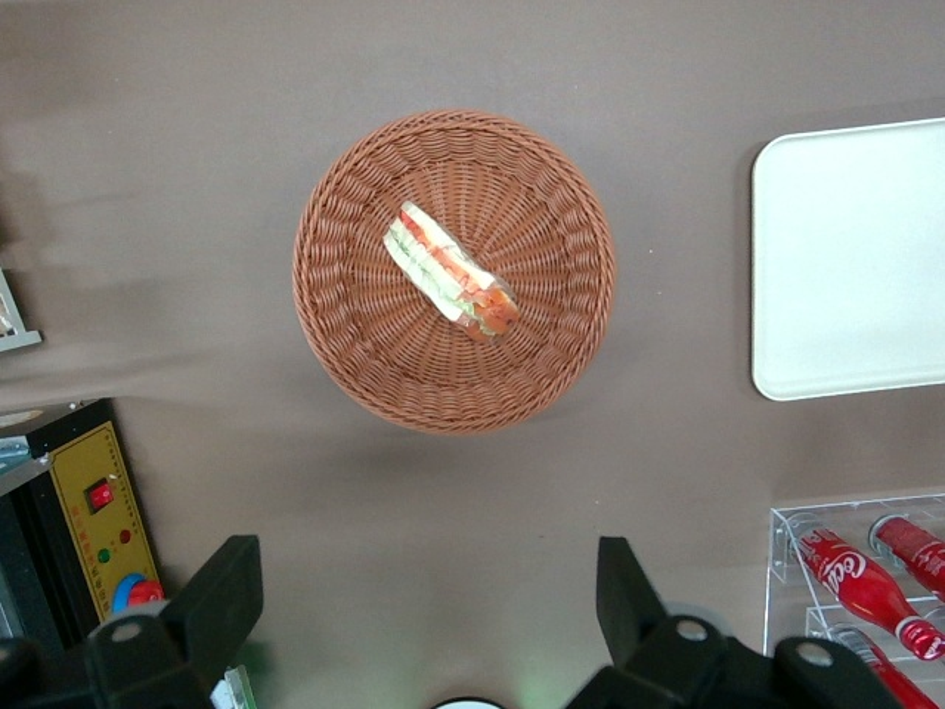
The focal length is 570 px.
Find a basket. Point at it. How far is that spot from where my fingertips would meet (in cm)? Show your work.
Where the fingertips would meet: pixel (434, 545), depth ≈ 16.3 cm
Basket: pixel (513, 200), depth ≈ 54.7 cm
Ahead = object depth - fingertip depth = 54.7 - 16.3 = 38.4 cm
Right of the fingertips ≈ 4.7 cm
Down from the fingertips ≈ -20.7 cm
Straight-line distance = sqrt(ahead^2 + right^2 + down^2) = sqrt(38.4^2 + 4.7^2 + (-20.7)^2) = 43.9 cm
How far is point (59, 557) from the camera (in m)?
0.505
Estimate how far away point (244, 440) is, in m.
0.611
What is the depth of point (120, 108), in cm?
53.7
